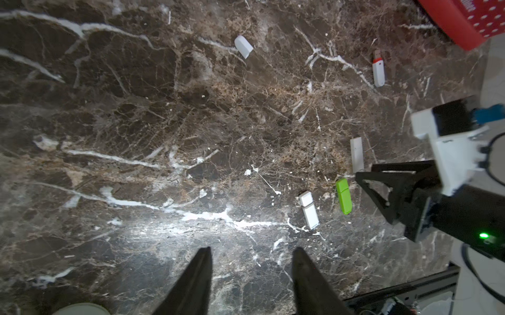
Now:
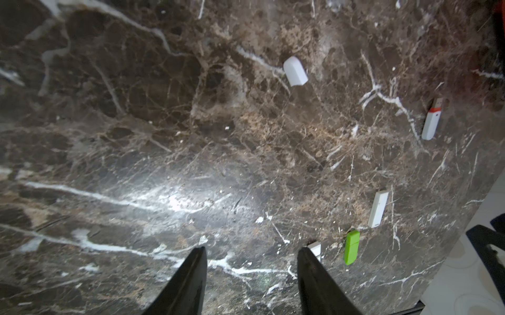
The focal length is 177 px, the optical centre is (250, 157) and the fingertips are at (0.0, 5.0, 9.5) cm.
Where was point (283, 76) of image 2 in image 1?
[237, 52]
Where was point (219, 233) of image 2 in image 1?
[215, 186]
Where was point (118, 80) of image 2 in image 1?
[122, 71]
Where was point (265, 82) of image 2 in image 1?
[224, 58]
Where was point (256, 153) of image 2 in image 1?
[230, 114]
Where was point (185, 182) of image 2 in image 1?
[179, 142]
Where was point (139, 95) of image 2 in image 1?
[136, 79]
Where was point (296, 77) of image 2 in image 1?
[245, 49]
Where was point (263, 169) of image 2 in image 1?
[240, 127]
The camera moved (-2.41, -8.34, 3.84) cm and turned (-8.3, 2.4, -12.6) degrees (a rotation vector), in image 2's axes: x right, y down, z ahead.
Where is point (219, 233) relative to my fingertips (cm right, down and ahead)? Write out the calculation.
In image 1: (215, 186)
Lens distortion: small
Without the rotation = (215, 186) rotated by (8.3, -2.4, 12.6) degrees = (205, 151)
Shift in y = 151 - 233 = -82 px
Pixels from centre = 151 - 157 = -6 px
Depth = (focal length * move down - pixels from centre * move ahead) / shift = (177 * (-8.34) - (-6) * 3.84) / (-82) = (-1476.18 - (-23.04)) / (-82) = -1453.14 / (-82) = 17.7 cm
Right of the camera: about -3.1 cm
Down from the camera: about 7.2 cm
From the fingertips = (right, down, depth) - fingertips = (-3.1, 7.2, 17.7) - (0.0, 5.0, 9.5) = (-3.1, 2.2, 8.2) cm
Between the fingers? no
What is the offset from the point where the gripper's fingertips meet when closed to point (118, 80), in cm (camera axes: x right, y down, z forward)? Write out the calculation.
In image 1: (122, 71)
Lens distortion: small
Without the rotation = (122, 71) rotated by (8.3, -2.4, 12.6) degrees = (125, 2)
Shift in y = 2 - 80 = -78 px
Pixels from centre = 2 - 157 = -155 px
Depth = (focal length * move down - pixels from centre * move ahead) / shift = (177 * (-8.34) - (-155) * 3.84) / (-78) = (-1476.18 - (-595.2)) / (-78) = -880.98 / (-78) = 11.3 cm
Right of the camera: about -8.4 cm
Down from the camera: about -4.6 cm
From the fingertips = (right, down, depth) - fingertips = (-8.4, -4.6, 11.3) - (0.0, 5.0, 9.5) = (-8.4, -9.6, 1.8) cm
Between the fingers? no
